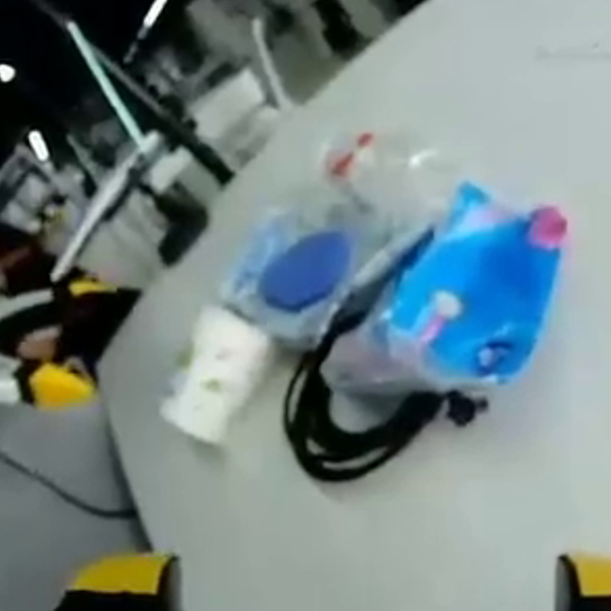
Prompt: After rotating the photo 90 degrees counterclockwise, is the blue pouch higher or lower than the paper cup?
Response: higher

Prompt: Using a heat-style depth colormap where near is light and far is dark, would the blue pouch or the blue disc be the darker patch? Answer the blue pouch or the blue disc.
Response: the blue disc

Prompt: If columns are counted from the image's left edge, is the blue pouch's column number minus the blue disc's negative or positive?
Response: positive

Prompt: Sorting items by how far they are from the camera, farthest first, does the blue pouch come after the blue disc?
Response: yes

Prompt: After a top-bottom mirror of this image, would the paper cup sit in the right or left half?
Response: left

